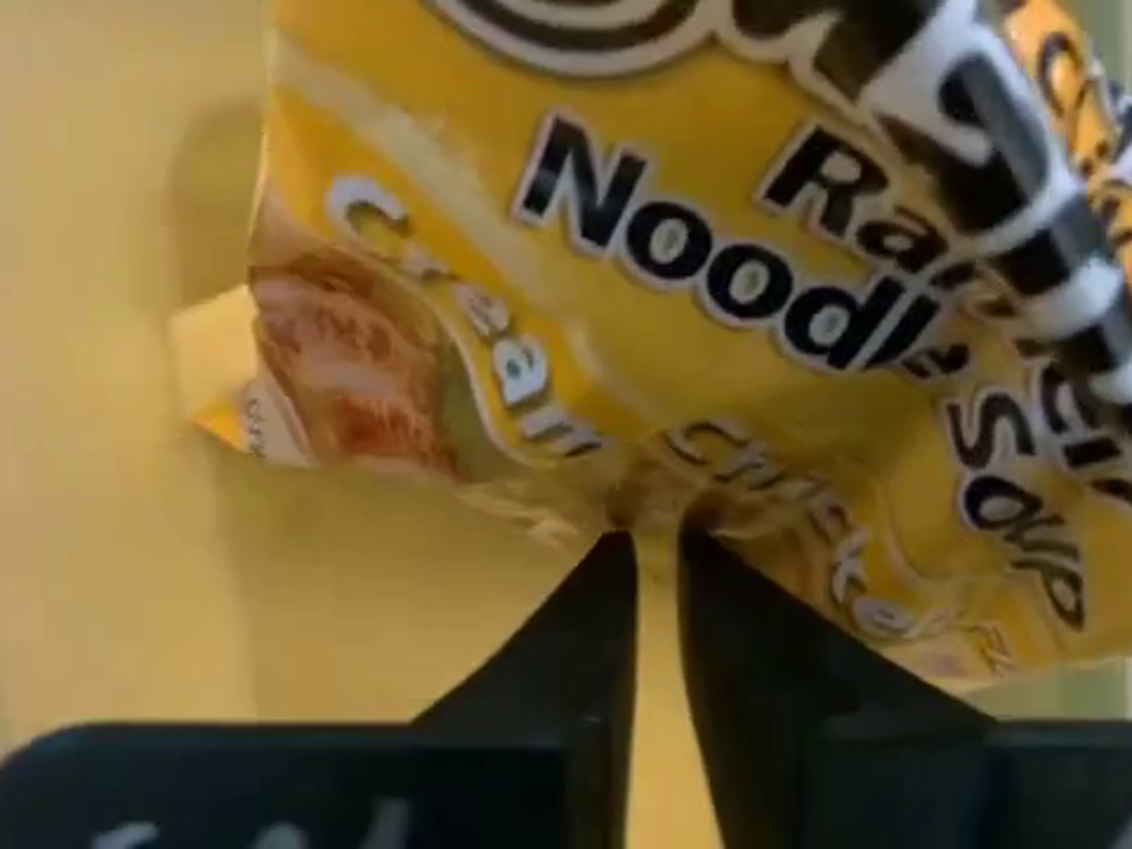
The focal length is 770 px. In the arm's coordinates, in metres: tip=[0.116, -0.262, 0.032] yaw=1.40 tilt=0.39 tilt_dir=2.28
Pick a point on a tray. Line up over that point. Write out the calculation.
Tray: pixel (55, 354)
Going straight down, the gripper lands at: (587, 506)
Gap right in the picture ≈ -0.091 m
Gap up in the picture ≈ 0.029 m
Picture right, in the arm's axes = (cos(yaw), sin(yaw)) = (cos(1.40), sin(1.40)) = (0.170, 0.985)
Picture up, in the arm's axes = (-sin(yaw), cos(yaw)) = (-0.985, 0.170)
Move = gap right × picture right + gap up × picture up = -0.091 × (0.170, 0.985) + 0.029 × (-0.985, 0.170) = (-0.044, -0.085) m
New position = tip + move = (0.116, -0.262) + (-0.044, -0.085) = (0.072, -0.347) m
Length of the move = √((-0.044)² + (-0.085)²) = 0.096 m
Already lined up (within 0.02 m)? 0.096 ≥ 0.02, so no
